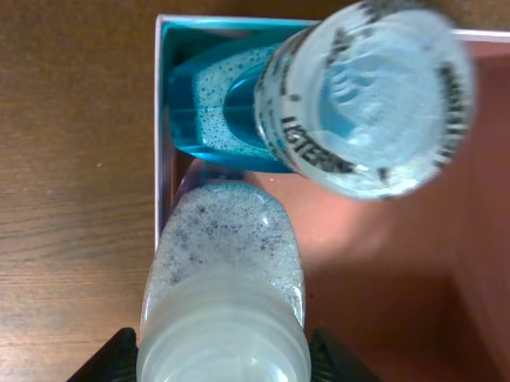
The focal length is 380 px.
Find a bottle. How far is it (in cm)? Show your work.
Location: (361, 105)
Edges: (324, 21), (410, 190)
Size in pixels = sqrt((410 - 324)^2 + (190 - 21)^2) = 190 px
Real size: about 3.0 cm
Distance = focal length * real size / size in pixels = 380 * 3.0 / 190 = 6.0 cm
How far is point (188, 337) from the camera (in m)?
0.081
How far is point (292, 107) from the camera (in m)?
0.059
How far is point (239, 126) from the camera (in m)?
0.098
